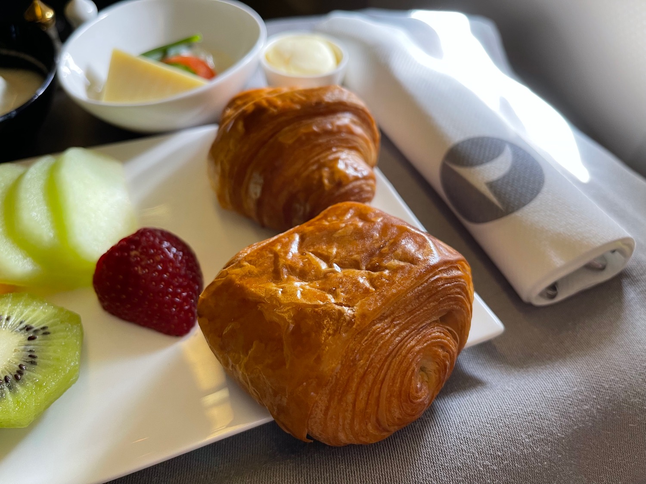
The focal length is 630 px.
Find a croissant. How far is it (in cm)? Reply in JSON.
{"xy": [341, 322], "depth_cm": 17.8}
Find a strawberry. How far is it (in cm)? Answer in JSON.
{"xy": [150, 281], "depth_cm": 21.5}
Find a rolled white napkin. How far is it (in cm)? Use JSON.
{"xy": [484, 149], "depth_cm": 25.6}
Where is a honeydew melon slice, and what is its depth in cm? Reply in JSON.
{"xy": [89, 205], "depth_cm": 23.3}
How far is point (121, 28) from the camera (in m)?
0.308
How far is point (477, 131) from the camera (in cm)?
26.3
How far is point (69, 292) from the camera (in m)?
0.226
